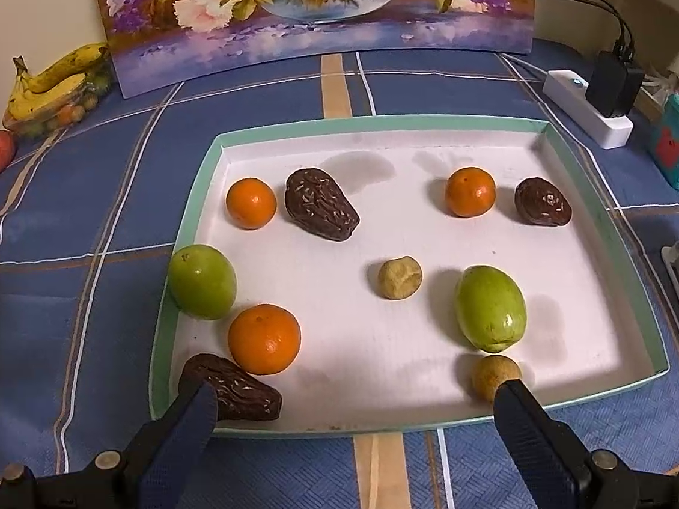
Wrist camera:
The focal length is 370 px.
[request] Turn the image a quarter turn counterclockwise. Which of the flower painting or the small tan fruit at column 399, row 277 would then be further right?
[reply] the small tan fruit
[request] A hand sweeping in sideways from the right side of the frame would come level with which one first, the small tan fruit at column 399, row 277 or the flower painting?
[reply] the small tan fruit
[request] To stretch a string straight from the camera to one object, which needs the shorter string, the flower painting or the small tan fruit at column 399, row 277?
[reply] the small tan fruit
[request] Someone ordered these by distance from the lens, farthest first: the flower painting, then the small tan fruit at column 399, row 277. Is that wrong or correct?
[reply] correct
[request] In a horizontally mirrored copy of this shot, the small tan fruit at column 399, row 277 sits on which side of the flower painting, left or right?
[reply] left
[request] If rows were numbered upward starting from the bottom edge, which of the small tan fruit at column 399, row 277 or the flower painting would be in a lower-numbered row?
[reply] the small tan fruit
